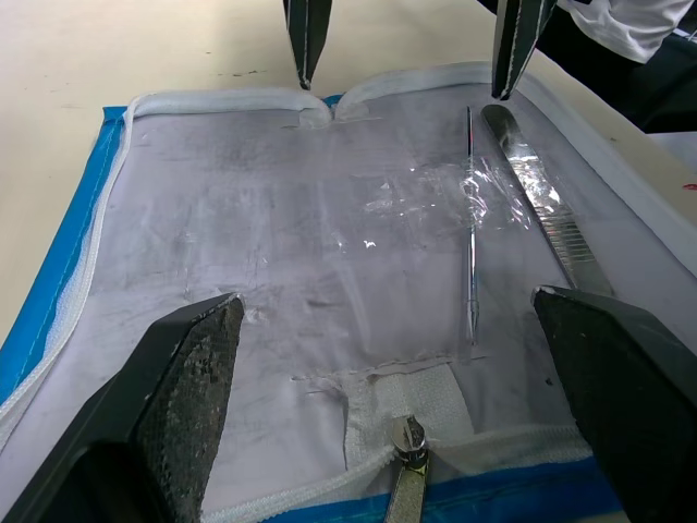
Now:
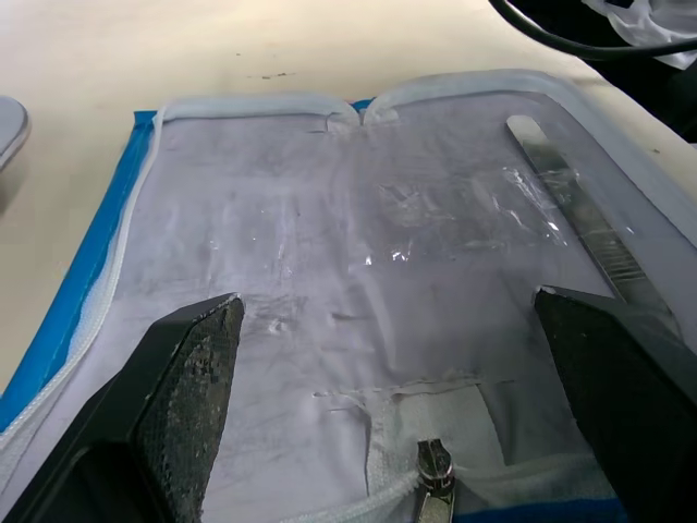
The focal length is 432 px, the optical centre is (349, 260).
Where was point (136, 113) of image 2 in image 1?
[105, 109]
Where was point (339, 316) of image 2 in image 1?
[314, 303]
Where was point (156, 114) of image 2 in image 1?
[126, 110]
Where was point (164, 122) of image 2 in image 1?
[135, 118]
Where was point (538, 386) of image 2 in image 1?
[505, 361]
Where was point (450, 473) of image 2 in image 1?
[423, 445]
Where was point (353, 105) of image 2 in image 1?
[324, 100]
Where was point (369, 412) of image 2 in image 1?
[346, 393]
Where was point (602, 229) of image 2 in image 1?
[564, 213]
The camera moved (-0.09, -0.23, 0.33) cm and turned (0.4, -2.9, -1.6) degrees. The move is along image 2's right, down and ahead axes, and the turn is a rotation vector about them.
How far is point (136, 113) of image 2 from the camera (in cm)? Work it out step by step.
In image 1: (105, 109)
Lens distortion: small
With the camera's turn undone = (105, 109) rotated by (-0.4, 2.9, 1.6) degrees = (138, 110)
Parallax in y = 110 - 113 = -3 px, too small to triangulate
Estimated depth ~ 18.0 cm
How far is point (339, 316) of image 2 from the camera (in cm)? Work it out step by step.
In image 1: (314, 303)
Lens distortion: small
With the camera's turn undone = (314, 303) rotated by (-0.4, 2.9, 1.6) degrees = (335, 305)
Parallax in y = 305 - 316 = -11 px
Pixels from centre = 305 - 260 = 45 px
Depth = (focal length * move down - pixels from centre * move ahead) / parallax = (432 * (-0.23) - 45 * 0.33) / (-11) = (-99.36 - 14.85) / (-11) = -114.21 / (-11) = 10.4 cm
